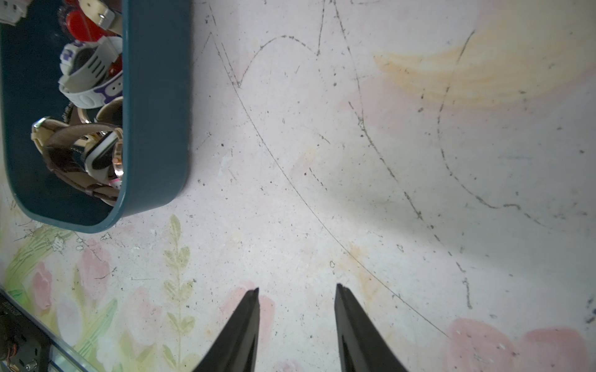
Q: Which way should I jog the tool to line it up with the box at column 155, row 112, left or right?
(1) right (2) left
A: 2
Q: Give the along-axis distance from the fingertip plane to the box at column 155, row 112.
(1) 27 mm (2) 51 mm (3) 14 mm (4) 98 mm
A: 4
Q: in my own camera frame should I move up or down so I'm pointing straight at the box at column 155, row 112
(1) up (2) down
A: 1
